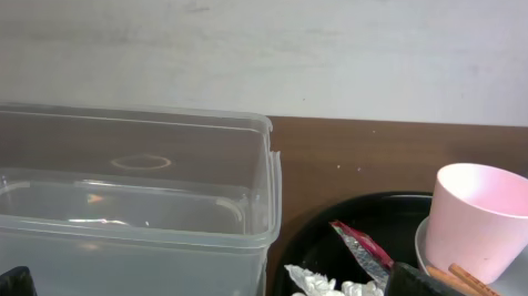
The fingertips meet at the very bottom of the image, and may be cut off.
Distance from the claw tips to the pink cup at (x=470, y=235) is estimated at 0.277 m.
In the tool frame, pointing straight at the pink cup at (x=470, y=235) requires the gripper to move down.
